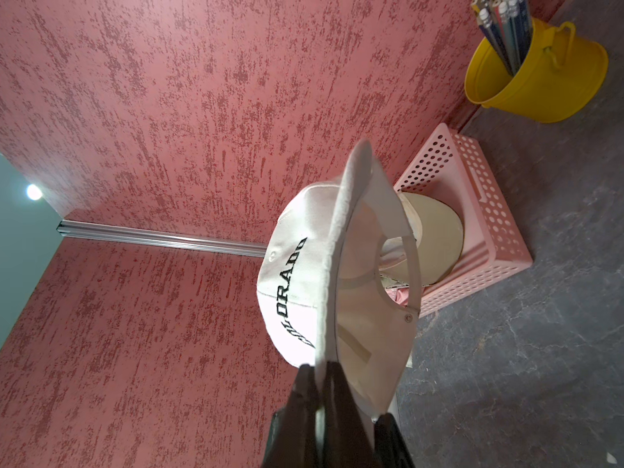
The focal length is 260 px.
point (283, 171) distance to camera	63.4 centimetres.
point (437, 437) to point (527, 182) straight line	45.0 centimetres.
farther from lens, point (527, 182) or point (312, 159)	Point (312, 159).
